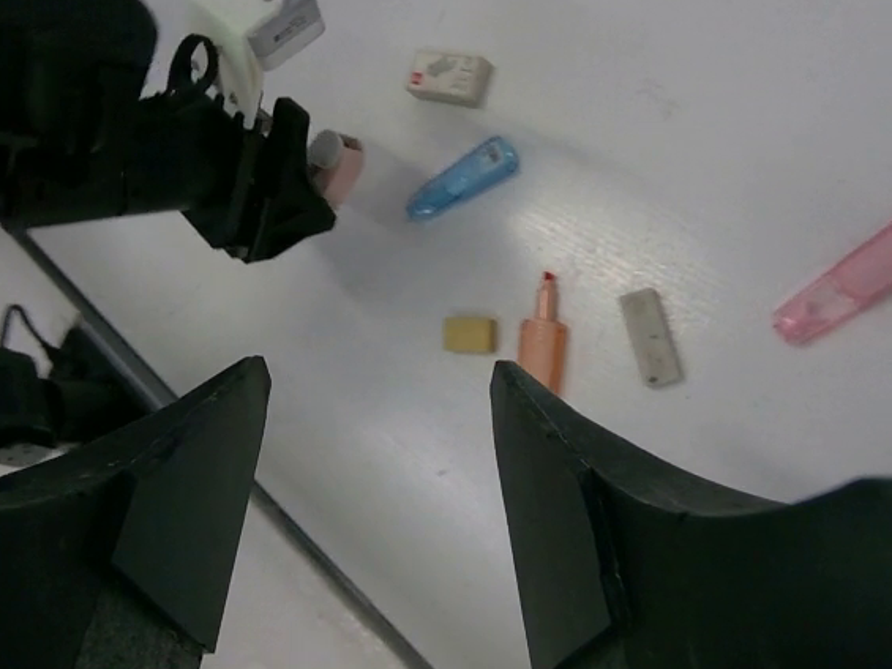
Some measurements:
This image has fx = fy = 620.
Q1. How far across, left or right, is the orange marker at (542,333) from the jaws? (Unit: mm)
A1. 92 millimeters right.

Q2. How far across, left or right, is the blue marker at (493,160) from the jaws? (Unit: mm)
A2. 65 millimeters right.

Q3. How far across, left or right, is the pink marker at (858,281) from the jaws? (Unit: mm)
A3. 233 millimeters right.

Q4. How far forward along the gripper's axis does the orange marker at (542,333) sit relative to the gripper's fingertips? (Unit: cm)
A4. 14.6 centimeters.

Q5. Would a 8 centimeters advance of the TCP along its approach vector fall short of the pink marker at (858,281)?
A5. Yes.

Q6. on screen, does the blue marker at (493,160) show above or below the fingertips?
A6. Above.

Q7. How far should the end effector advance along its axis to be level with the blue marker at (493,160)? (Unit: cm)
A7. 25.0 centimeters.

